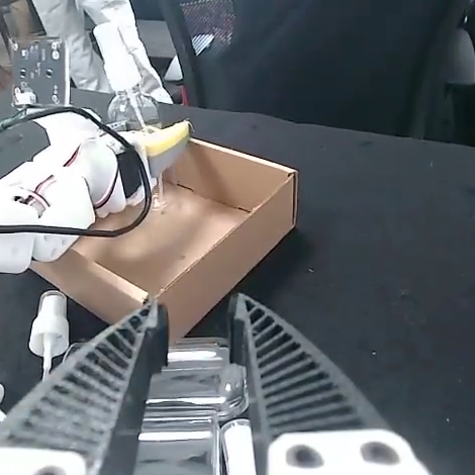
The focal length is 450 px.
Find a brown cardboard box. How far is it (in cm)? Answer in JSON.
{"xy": [229, 211], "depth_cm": 38.9}
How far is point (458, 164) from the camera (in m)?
0.38
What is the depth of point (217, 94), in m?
0.78
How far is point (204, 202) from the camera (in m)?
0.40
